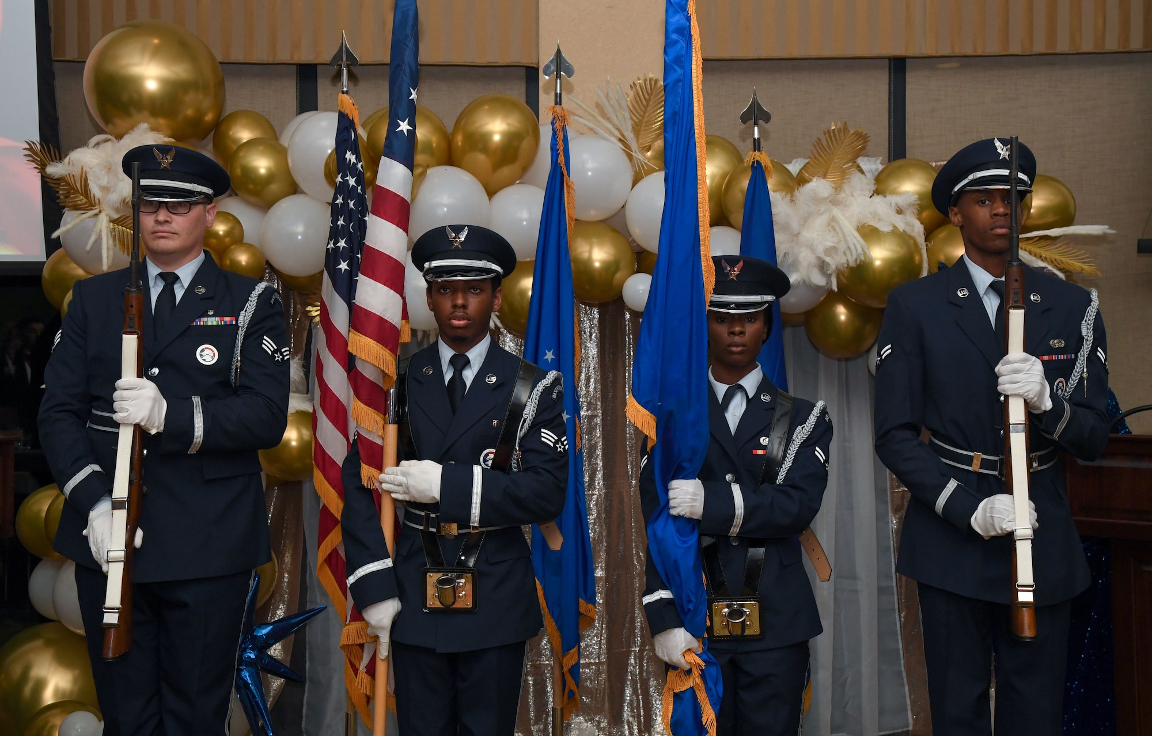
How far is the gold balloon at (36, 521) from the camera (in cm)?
355.9
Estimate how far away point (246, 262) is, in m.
3.60
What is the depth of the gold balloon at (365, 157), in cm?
360.4
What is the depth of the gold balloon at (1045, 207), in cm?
369.3
